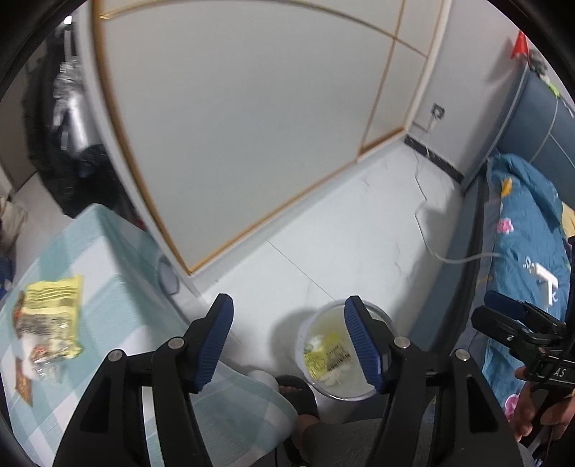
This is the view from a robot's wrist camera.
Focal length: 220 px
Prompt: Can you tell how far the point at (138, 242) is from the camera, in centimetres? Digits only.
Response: 37.0

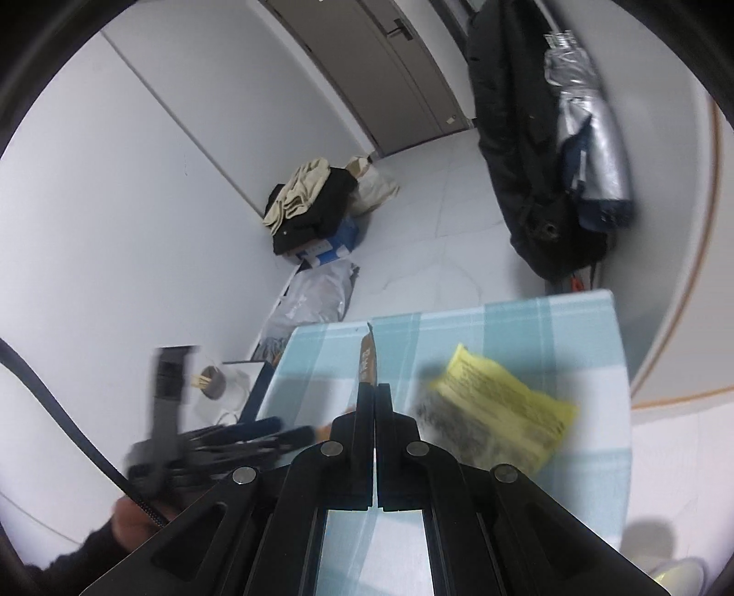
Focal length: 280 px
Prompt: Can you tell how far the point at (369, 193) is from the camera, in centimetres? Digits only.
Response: 143.7

